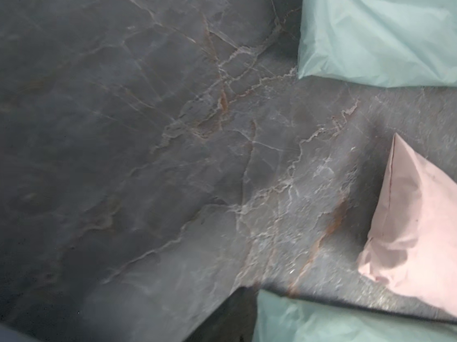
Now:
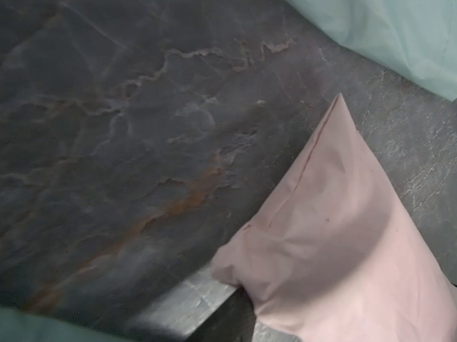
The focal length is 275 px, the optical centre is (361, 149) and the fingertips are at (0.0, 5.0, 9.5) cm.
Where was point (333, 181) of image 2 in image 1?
[411, 194]
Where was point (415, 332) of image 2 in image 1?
out of view
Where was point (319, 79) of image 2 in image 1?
[382, 117]
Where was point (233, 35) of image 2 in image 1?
[326, 115]
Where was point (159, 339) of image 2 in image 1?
[345, 304]
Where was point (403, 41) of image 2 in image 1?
[430, 65]
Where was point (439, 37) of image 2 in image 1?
out of view
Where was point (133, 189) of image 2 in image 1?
[308, 224]
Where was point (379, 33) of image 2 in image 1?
[412, 70]
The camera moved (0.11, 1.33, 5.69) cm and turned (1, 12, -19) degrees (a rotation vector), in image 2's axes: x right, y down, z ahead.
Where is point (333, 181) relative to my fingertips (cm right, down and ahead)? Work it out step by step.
In image 1: (411, 194)
Lens distortion: small, but non-square pixels can throw off triangulation
Depth by eye ≈ 10.4 cm
Right of the camera = (x - centre x) · depth / focal length = (333 - 361) · 10.4 / 275 = -1.1 cm
Down from the camera = (y - centre y) · depth / focal length = (181 - 149) · 10.4 / 275 = 1.2 cm
From the fingertips = (right, down, depth) - fingertips = (-1.1, 1.2, 10.4) - (0.0, 5.0, 9.5) = (-1.1, -3.8, 0.9) cm
Between the fingers? no
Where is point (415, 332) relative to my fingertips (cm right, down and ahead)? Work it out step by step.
In image 1: out of view, so can't triangulate
Depth by eye ≈ 11.6 cm
Right of the camera ≈ 2.3 cm
Down from the camera ≈ 7.2 cm
From the fingertips = (right, down, depth) - fingertips = (2.3, 7.2, 11.6) - (0.0, 5.0, 9.5) = (2.3, 2.2, 2.1) cm
Between the fingers? no
